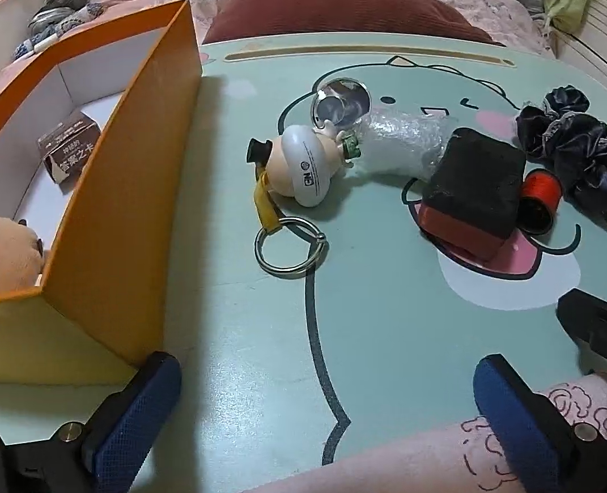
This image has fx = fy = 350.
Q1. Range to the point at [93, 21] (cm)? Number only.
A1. 89.4

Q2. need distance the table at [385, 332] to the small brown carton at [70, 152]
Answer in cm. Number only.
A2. 18.9

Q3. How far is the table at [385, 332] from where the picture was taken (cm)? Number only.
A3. 11.7

